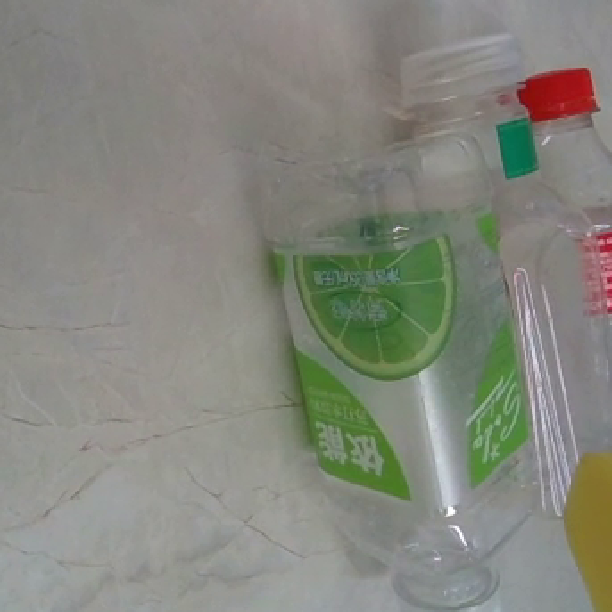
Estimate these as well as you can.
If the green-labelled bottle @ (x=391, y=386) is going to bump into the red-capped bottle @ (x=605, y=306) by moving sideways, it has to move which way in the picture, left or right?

right

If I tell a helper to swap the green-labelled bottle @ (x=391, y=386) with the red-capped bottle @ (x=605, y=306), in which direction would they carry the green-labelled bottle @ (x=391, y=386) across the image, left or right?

right

